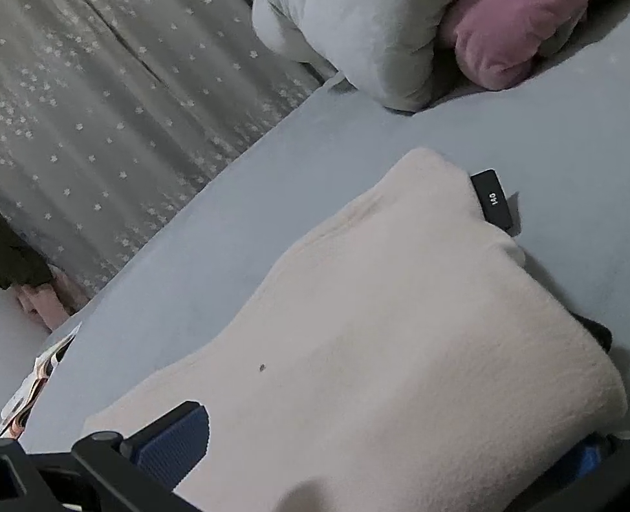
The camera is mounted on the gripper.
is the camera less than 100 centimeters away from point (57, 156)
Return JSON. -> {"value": false}
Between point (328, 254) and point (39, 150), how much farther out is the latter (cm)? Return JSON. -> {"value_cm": 195.9}
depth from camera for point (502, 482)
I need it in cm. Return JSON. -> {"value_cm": 9.4}
